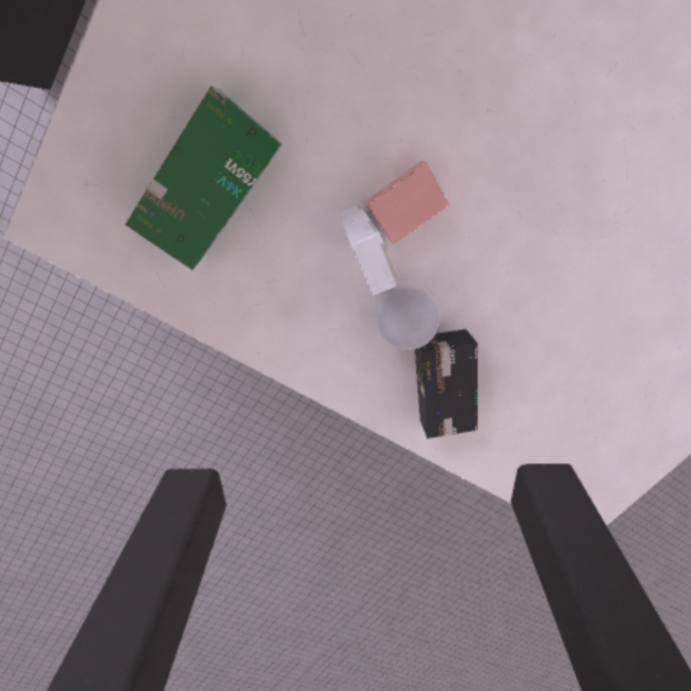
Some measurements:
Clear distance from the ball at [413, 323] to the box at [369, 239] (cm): 4.0
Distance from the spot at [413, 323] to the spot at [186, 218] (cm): 19.9
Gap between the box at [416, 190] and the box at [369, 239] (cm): 0.5
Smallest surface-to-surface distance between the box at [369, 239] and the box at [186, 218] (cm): 6.8
